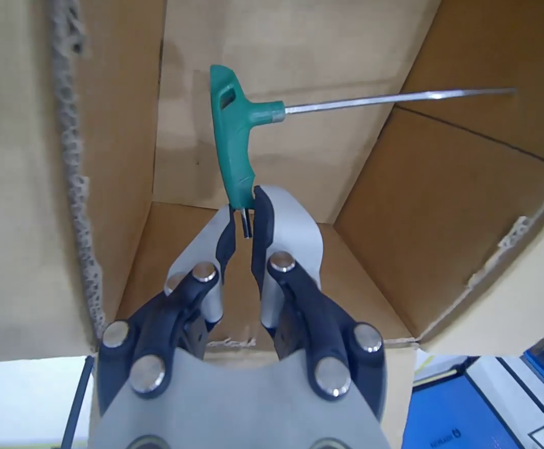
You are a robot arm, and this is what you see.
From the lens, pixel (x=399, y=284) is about 22.4 cm away.
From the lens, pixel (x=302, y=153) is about 24.5 cm away.
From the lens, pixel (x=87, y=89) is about 6.4 cm away.
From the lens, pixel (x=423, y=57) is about 20.8 cm away.
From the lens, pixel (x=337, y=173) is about 27.0 cm away.
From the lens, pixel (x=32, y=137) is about 5.4 cm away.
